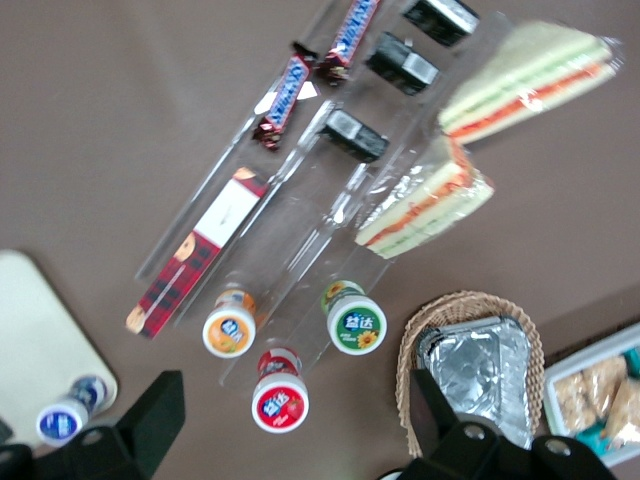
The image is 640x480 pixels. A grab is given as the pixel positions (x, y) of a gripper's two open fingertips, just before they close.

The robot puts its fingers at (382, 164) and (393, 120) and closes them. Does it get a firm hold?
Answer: No

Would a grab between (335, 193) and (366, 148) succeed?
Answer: No

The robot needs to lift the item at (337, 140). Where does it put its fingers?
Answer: [[337, 157], [361, 117]]

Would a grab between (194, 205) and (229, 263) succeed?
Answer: Yes

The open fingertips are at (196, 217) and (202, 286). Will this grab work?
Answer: No

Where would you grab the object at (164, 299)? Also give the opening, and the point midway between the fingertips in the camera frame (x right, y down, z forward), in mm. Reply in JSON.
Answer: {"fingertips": [[163, 253], [234, 251]], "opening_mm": 87, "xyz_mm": [-156, 15, 481]}

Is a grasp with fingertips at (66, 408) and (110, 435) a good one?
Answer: No

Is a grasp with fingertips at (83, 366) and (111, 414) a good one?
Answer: No

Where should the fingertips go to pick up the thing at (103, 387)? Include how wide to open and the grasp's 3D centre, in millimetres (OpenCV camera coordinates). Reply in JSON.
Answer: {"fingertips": [[46, 395], [91, 423]], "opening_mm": 70, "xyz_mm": [-348, 231, 521]}

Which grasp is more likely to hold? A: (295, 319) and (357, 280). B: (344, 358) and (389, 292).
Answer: B

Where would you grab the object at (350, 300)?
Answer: [[319, 334], [385, 298]]

